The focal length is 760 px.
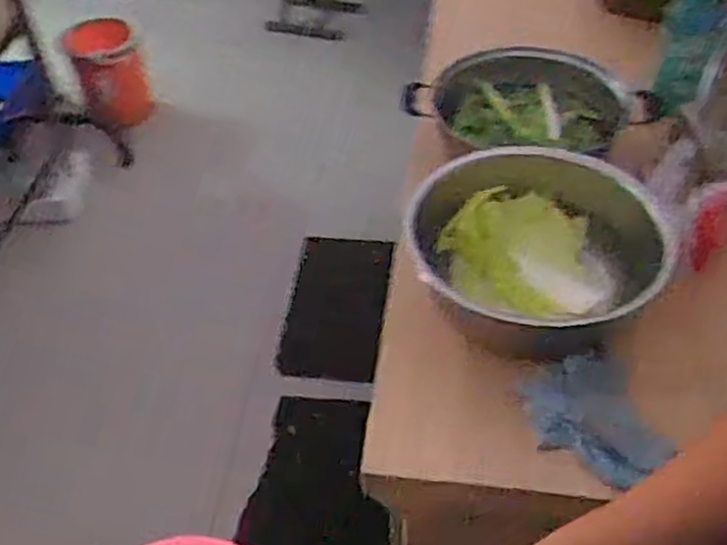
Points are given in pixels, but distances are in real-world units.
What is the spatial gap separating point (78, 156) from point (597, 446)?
190.6cm

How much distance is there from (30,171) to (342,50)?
99.5 cm

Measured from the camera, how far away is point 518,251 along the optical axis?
89.9 centimetres

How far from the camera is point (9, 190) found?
218.4cm

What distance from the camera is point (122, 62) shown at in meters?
2.366

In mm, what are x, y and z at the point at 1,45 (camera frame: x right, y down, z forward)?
(-1087, -682, 2274)

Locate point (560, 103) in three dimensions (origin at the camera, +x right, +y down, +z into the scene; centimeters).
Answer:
(28.6, -24.6, 110.3)

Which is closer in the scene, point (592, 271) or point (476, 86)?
point (592, 271)

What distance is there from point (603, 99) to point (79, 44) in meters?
1.940

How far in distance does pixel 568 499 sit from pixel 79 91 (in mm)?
2131

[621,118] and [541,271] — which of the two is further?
[621,118]

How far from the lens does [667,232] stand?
0.864 m

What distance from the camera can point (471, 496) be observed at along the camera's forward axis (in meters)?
0.718

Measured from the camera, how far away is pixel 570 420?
747mm

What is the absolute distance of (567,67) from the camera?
1113 millimetres

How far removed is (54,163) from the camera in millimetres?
2197

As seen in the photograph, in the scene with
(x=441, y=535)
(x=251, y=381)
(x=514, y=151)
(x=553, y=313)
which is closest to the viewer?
(x=441, y=535)

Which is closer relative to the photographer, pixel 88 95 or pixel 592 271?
pixel 592 271

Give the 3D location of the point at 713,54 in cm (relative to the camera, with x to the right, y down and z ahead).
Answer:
(47.3, -29.5, 102.4)

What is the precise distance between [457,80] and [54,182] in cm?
149.6

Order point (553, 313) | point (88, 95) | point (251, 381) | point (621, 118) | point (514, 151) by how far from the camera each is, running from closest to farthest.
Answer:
point (553, 313)
point (514, 151)
point (621, 118)
point (251, 381)
point (88, 95)

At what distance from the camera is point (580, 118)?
109.5 centimetres

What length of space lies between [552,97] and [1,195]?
170.7cm
